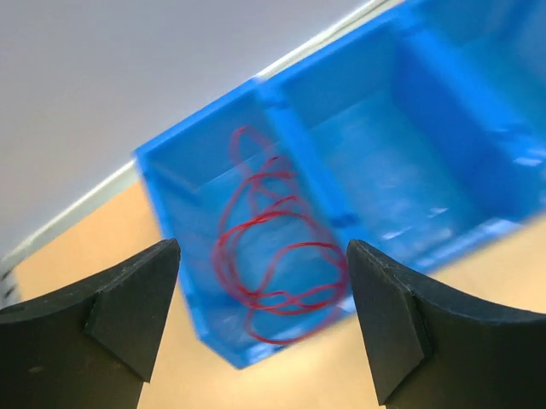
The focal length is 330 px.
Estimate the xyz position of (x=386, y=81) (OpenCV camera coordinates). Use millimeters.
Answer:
(135, -155, 401)

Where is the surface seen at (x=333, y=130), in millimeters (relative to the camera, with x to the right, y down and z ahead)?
(77, -104, 440)

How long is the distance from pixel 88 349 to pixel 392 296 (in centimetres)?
8.1

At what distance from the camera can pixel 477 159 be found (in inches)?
12.32

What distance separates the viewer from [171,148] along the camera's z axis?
0.36m

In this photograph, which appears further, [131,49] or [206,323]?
[131,49]

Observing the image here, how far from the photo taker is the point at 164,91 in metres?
0.44

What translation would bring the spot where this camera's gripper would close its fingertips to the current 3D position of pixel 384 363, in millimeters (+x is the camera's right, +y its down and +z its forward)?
(40, 32, -45)

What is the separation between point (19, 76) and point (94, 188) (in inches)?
7.87

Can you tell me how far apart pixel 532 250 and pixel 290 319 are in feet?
0.88

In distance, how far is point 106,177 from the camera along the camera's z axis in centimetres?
49.7

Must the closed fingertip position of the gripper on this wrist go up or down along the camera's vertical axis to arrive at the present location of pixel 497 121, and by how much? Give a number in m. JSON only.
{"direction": "up", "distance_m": 0.090}

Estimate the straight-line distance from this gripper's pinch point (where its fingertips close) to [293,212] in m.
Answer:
0.27

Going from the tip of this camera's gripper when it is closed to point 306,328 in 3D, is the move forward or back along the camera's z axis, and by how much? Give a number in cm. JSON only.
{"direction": "forward", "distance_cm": 16.4}

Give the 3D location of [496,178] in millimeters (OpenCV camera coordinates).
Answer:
(201, -28, 301)

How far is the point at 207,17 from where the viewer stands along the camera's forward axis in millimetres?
397

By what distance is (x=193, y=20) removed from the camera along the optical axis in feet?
1.28

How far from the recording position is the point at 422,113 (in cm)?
36.4

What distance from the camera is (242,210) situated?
427 millimetres

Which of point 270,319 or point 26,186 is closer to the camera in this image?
point 270,319

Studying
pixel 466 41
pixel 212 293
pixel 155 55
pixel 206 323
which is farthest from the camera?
pixel 466 41

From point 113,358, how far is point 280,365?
0.31 meters

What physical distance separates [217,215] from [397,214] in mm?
223

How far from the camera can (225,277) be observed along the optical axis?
1.267 ft

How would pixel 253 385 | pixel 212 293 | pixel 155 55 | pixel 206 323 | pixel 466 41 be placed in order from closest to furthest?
1. pixel 206 323
2. pixel 212 293
3. pixel 253 385
4. pixel 155 55
5. pixel 466 41

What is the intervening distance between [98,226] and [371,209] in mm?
380

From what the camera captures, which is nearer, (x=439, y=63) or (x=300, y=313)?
(x=439, y=63)
